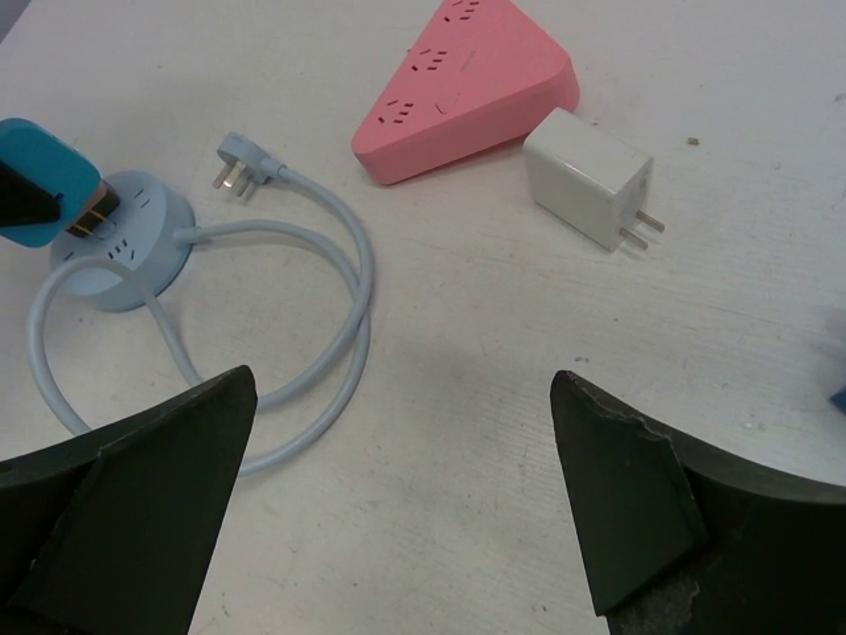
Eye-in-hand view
Checking: how far is the white adapter seen at (x=588, y=177) from my camera right now? Round it. Write numbers in words. -> twenty-four centimetres
You're trying to reach the pink triangular power strip seen at (x=483, y=76). Move left or right? -> right
Along the approach axis only, how far from the fingertips to the pink triangular power strip seen at (x=483, y=76)? Round it. Write numbers in words. -> twenty-one centimetres
Please check if the fingers are aligned to the white adapter seen at (x=588, y=177) within 5 centimetres. -> no
